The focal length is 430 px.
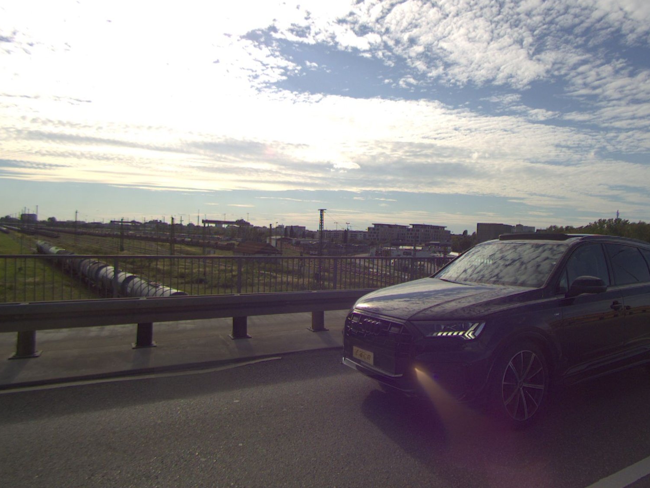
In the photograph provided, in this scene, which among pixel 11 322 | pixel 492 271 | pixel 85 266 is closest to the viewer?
pixel 11 322

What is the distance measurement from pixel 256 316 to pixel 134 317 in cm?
255

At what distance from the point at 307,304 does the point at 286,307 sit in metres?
0.36

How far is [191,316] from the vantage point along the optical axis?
5942 millimetres

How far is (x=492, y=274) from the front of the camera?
5804mm

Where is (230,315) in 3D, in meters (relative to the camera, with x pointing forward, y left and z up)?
(6.39, 1.39, -1.02)

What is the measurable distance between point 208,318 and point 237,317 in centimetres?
121

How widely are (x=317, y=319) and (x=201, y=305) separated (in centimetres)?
200

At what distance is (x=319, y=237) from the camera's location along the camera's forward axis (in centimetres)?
7623

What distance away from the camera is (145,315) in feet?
18.6

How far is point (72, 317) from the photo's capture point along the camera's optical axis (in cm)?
532

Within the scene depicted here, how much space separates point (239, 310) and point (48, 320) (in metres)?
2.27

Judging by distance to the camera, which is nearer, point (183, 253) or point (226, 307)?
point (226, 307)

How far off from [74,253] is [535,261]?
786 cm

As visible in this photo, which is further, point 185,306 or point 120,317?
point 185,306

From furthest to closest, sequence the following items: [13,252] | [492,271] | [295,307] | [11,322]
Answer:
[13,252] → [295,307] → [492,271] → [11,322]

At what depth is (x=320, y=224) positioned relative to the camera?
76.2 meters

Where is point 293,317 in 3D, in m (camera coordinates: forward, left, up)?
(7.90, 0.56, -1.30)

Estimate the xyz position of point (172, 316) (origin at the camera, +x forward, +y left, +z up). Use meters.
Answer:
(5.82, 2.04, -0.93)

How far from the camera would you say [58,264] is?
784 cm

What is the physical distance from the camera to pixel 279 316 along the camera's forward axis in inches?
308

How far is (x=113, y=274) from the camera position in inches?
327

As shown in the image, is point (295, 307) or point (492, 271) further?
point (295, 307)
